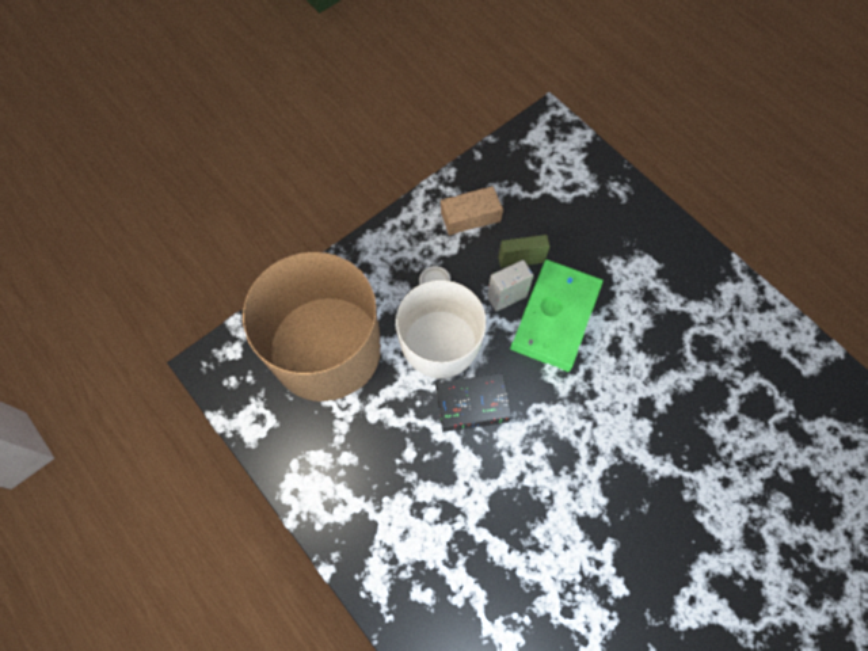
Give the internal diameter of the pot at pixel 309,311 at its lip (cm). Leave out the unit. 20
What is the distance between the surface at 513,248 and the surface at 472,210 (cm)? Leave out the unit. 12
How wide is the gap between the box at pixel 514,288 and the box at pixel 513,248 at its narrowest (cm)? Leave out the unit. 3
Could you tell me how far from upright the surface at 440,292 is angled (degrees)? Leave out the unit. 2
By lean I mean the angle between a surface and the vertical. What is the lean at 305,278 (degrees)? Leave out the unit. 2
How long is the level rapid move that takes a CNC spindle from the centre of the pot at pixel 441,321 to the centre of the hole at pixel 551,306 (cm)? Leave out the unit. 21
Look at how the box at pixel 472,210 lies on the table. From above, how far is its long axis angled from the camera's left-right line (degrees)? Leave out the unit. 17
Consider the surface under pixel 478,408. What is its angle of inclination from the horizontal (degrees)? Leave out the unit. 0
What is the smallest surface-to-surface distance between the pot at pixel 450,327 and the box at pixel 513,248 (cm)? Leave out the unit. 12
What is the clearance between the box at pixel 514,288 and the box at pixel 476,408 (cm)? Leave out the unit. 13
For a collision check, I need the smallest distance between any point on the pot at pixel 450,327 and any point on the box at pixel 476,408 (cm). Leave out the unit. 1
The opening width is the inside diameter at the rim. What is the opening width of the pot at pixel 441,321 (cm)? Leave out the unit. 14
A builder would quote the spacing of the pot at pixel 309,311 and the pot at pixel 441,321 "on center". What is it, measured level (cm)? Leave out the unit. 20
